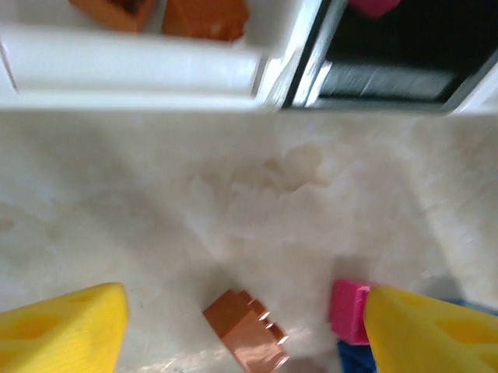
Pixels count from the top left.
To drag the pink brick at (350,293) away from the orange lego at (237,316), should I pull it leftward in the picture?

no

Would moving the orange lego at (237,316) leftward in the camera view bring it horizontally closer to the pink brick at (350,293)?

no

